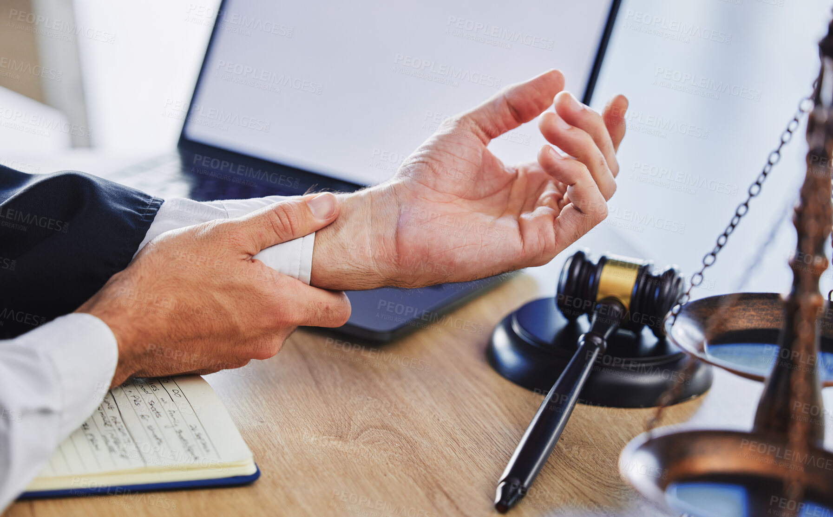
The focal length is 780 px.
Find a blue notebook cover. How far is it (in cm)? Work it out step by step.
Location: (144, 487)
Endpoints: (19, 497), (259, 475)
Size in the image = √((259 − 19)² + (497 − 475)²) = 241 px
True size ≈ 13.3 cm
Distance from the camera = focal length × true size / size in the image = 780 × 13.3 / 241 = 43.0 cm
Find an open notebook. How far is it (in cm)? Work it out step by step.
Location: (149, 444)
Endpoints: (21, 495), (234, 427)
Size in the image = √((234 − 21)² + (495 − 427)²) = 224 px
True size ≈ 12.7 cm
Distance from the camera = focal length × true size / size in the image = 780 × 12.7 / 224 = 44.2 cm
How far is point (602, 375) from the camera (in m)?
0.56
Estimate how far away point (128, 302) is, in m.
0.48
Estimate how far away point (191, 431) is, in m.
0.46
